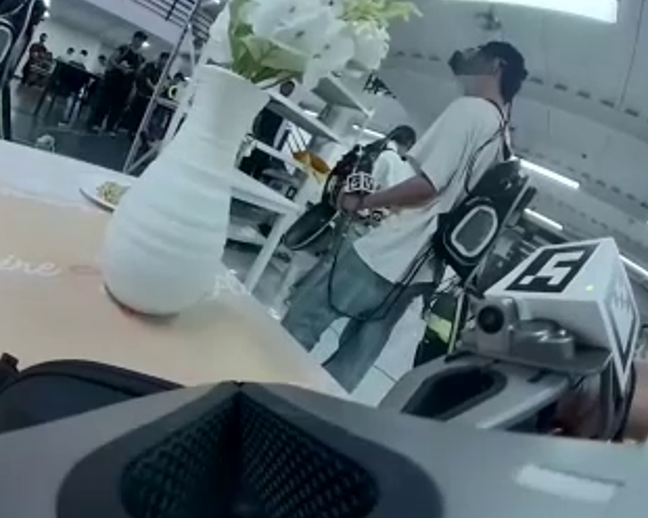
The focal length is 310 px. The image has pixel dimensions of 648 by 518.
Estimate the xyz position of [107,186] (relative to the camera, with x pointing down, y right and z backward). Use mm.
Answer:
(-113, -339, -414)

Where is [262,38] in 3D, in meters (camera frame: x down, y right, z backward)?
(-0.120, -0.028, -0.145)

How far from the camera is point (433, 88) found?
3850mm

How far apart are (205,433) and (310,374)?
22.1cm

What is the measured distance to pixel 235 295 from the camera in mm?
357

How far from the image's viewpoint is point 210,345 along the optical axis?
251mm

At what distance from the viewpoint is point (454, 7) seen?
2.346 metres

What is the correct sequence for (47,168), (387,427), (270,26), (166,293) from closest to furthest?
(387,427)
(270,26)
(166,293)
(47,168)

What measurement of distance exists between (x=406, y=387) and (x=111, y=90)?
4272mm

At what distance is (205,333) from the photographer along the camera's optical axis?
26.2 cm

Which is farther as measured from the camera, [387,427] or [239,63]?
[239,63]

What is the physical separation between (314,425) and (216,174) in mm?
191

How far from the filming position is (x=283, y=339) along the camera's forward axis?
0.331m

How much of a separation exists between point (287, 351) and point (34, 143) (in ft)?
9.576

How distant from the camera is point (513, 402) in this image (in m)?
0.143

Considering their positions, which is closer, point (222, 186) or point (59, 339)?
point (59, 339)

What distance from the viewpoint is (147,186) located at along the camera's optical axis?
8.13 inches
